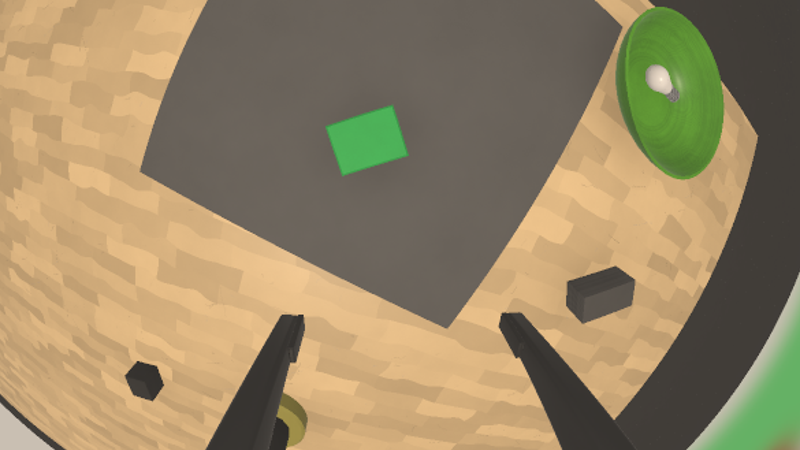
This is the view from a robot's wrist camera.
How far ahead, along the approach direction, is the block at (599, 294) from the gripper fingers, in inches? 4.4 inches
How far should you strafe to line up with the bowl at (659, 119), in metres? right: 0.265 metres
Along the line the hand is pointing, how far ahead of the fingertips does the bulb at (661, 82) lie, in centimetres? 12.3 centimetres
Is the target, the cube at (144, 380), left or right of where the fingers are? left
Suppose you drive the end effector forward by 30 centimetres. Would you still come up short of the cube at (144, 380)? no
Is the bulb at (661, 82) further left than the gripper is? no
